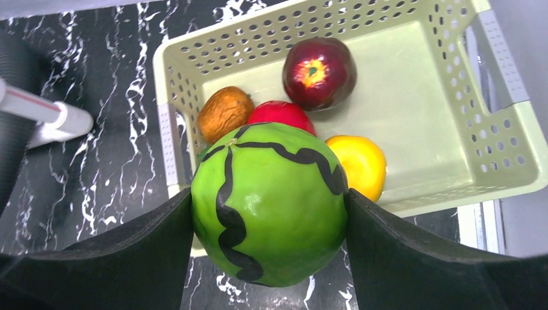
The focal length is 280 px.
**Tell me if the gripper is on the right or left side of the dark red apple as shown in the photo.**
Left

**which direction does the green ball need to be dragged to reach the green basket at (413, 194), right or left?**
Right

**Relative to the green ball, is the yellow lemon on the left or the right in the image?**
Right

